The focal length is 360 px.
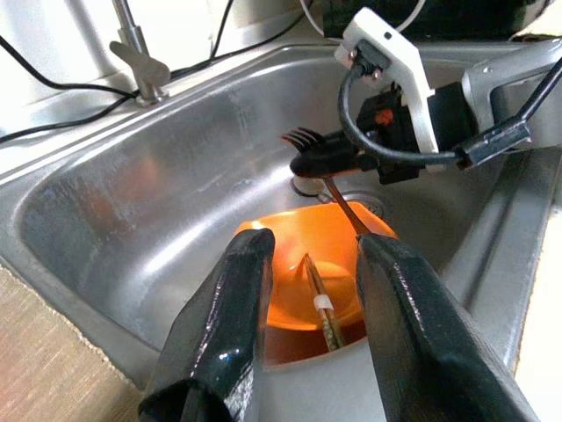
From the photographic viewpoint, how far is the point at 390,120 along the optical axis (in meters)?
0.23

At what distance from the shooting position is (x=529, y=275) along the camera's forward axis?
0.16 metres

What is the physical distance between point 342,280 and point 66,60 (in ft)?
1.36

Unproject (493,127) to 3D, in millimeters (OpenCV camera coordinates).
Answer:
(117, -50, 197)

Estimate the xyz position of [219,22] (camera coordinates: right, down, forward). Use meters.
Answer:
(-0.107, -0.318, 0.574)

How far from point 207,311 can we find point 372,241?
0.156 feet

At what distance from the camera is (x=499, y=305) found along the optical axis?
5.84 inches

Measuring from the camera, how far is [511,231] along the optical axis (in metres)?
0.18

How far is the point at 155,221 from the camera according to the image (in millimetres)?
437

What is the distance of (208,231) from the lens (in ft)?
1.60

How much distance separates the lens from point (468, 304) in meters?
0.15

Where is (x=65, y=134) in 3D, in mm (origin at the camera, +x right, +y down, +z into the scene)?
(-250, -94, 401)

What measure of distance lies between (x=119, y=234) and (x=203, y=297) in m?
0.37

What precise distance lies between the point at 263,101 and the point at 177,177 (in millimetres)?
180

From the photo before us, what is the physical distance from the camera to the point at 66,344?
16.9 cm

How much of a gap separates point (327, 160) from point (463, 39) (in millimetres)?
352

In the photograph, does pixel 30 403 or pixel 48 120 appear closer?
pixel 30 403

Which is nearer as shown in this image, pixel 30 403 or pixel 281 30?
pixel 30 403

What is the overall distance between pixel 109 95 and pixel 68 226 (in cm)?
20.5

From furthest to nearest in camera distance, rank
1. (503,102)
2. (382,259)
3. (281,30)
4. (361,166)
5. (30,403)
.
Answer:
(281,30) > (361,166) > (503,102) > (30,403) > (382,259)

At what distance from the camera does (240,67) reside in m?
0.54

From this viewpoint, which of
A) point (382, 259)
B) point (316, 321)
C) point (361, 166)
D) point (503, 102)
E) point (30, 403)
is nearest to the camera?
point (382, 259)
